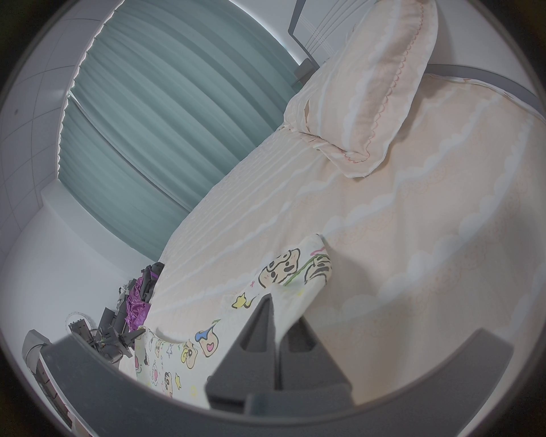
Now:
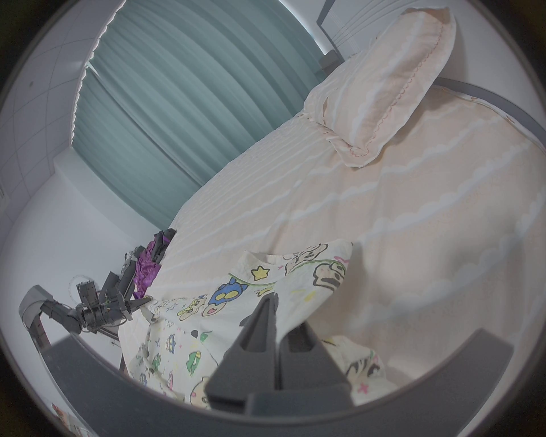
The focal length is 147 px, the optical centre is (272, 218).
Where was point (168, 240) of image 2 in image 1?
[156, 276]
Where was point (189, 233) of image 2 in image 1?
[176, 268]
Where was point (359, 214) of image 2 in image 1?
[379, 246]
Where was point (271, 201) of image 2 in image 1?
[255, 232]
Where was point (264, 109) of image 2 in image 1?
[244, 128]
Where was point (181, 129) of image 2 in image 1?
[163, 156]
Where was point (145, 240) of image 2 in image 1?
[136, 273]
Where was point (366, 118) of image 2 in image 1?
[360, 114]
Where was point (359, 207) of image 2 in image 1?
[376, 235]
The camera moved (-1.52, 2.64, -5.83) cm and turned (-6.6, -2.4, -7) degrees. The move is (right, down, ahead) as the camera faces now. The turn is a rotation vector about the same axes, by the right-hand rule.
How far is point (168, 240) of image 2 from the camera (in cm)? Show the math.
In image 1: (156, 276)
Lens distortion: too large to triangulate
Depth ~ 74.5 cm
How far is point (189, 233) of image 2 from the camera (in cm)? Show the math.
In image 1: (176, 268)
Lens distortion: too large to triangulate
Depth ~ 57.2 cm
